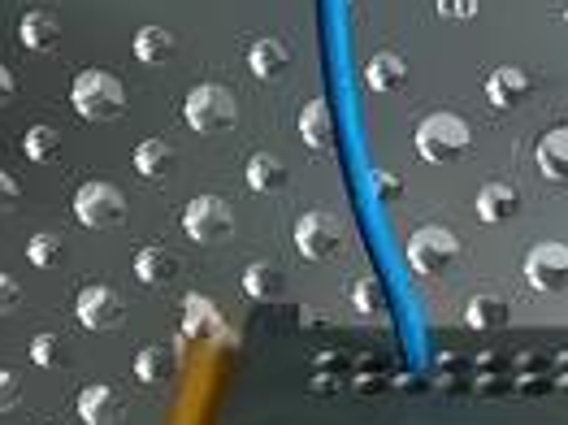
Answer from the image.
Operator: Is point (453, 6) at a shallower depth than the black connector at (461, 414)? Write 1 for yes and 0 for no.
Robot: 0
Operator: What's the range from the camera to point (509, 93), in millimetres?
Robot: 208 mm
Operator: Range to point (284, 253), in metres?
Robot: 0.228 m
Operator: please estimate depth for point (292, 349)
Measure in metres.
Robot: 0.119 m
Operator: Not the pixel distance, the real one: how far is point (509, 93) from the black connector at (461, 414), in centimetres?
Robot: 10.9 cm
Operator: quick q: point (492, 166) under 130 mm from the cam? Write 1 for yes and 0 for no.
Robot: 0
